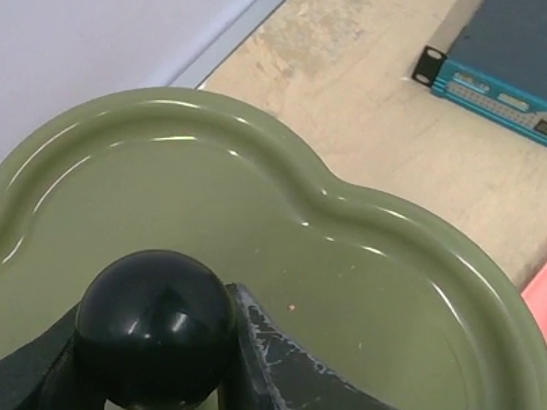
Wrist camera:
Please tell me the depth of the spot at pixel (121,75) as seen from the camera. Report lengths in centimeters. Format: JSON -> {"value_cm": 47.7}
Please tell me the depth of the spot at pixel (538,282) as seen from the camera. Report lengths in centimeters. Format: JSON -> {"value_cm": 45.8}
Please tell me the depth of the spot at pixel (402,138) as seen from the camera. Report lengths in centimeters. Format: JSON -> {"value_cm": 51.6}
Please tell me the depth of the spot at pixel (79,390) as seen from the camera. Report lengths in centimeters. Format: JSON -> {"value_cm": 9.8}
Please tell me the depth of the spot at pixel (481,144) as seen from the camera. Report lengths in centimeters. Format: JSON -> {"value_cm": 52.0}
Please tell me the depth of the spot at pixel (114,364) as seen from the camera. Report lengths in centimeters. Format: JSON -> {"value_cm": 10.2}
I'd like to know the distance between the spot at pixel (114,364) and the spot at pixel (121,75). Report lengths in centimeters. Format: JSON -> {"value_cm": 41.2}
